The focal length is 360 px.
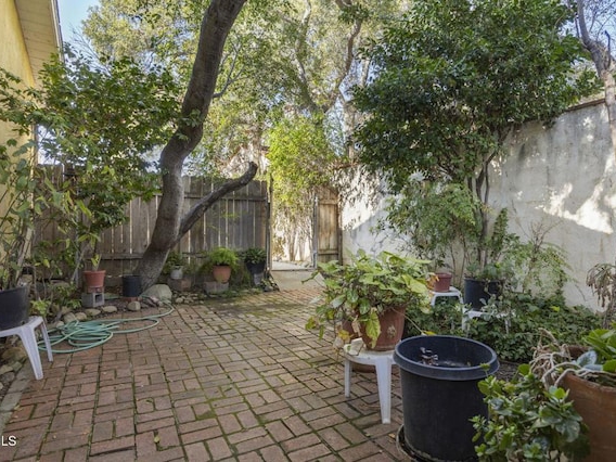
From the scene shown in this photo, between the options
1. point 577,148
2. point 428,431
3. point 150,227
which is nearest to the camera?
point 428,431

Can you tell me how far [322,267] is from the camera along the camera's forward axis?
2.34 m

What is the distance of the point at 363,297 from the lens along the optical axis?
2110 mm

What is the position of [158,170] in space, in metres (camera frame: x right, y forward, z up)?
(-1.83, 4.49, 0.74)

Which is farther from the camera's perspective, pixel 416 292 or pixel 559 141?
pixel 559 141

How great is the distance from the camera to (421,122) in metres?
4.14

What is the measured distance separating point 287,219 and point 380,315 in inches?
244

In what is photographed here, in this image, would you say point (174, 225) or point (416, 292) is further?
point (174, 225)

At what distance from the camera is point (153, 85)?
4.12 metres

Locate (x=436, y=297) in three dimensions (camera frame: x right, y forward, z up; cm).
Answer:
(140, 390, -73)

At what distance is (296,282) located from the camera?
6245 millimetres

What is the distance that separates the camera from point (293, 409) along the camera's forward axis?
2.10 m

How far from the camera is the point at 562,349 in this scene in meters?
1.22

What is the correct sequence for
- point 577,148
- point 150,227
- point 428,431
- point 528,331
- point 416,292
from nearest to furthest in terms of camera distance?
point 428,431 → point 416,292 → point 528,331 → point 577,148 → point 150,227

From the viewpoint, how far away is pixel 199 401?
2201 mm

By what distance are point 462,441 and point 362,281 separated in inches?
35.2

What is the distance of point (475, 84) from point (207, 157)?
6.12 m

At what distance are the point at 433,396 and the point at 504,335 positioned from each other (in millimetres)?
1636

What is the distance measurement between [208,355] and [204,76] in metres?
3.09

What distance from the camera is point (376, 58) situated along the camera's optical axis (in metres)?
4.40

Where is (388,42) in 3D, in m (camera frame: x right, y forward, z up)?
(0.97, 4.30, 2.25)

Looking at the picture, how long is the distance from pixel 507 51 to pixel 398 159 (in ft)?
4.99

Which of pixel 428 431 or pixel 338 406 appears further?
pixel 338 406
